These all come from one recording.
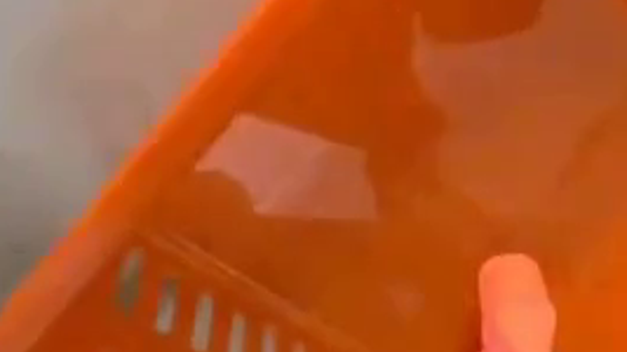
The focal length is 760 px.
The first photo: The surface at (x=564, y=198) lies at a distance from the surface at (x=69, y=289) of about 10 centimeters.
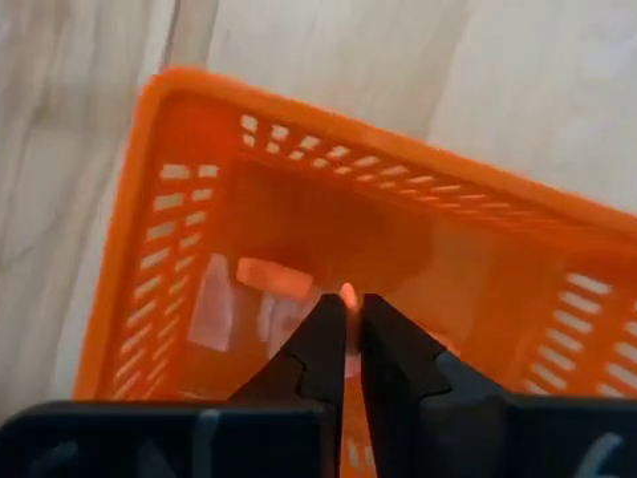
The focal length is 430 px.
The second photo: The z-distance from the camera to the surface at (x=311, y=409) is 3 centimeters.
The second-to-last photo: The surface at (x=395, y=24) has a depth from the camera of 13 centimeters.
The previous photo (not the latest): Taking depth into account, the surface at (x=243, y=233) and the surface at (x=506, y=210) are 5 centimeters apart.
